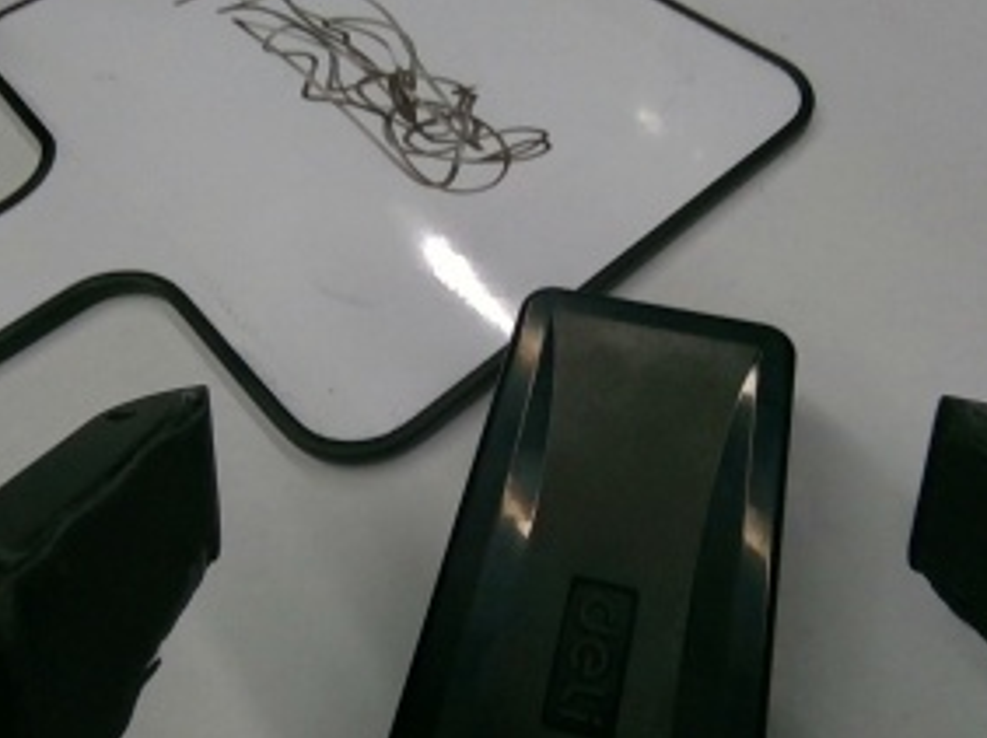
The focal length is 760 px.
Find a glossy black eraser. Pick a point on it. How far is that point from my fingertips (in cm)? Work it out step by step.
Where the fingertips would meet: at (545, 404), depth: about 11.2 cm
Glossy black eraser: at (610, 554), depth: about 11.4 cm
Ahead = object depth - fingertip depth = 11.4 - 11.2 = 0.2 cm
Right of the fingertips: about 1.0 cm
Down from the fingertips: about 2.3 cm
Straight-line distance = sqrt(ahead^2 + right^2 + down^2) = sqrt(0.2^2 + 1.0^2 + 2.3^2) = 2.5 cm
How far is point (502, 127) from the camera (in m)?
0.196
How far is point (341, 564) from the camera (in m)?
0.141
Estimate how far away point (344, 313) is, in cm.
16.8
